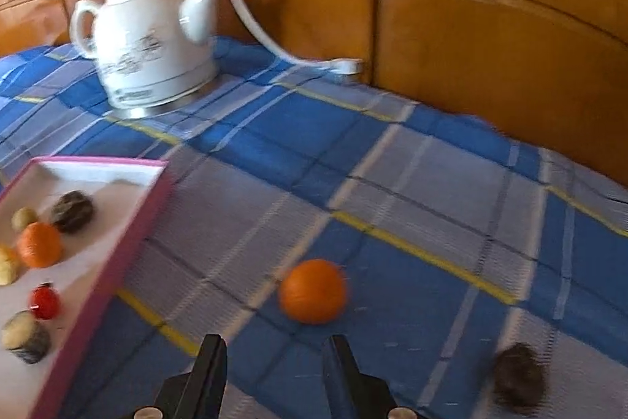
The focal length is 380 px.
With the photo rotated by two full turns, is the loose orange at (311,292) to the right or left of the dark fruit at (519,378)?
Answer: Left.
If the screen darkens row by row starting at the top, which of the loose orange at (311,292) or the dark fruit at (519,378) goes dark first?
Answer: The loose orange.
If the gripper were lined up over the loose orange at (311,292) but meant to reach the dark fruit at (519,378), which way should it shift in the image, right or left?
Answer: Right.
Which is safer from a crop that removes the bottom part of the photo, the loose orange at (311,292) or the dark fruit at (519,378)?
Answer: The loose orange.
